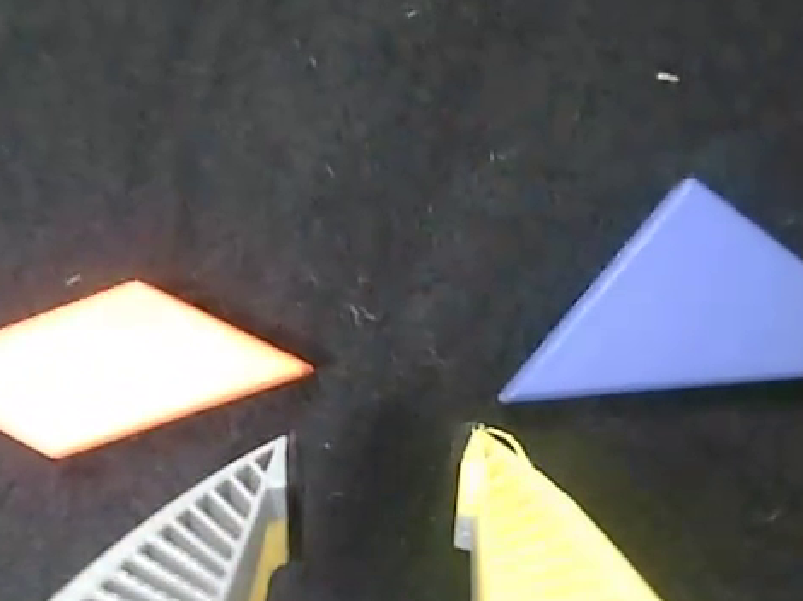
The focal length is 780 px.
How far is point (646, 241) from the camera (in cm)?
12.9
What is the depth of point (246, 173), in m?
0.149
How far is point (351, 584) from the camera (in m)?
0.147
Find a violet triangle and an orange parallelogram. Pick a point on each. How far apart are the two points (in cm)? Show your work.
Violet triangle: pixel (713, 309), depth ≈ 12.7 cm
Orange parallelogram: pixel (108, 366), depth ≈ 15.0 cm
Gap in the image plane ≈ 10.6 cm
Depth gap = 15.0 − 12.7 = 2.3 cm
Total distance = √(gap in the image plane² + depth gap²) = √(10.6² + 2.3²) = 10.8 cm
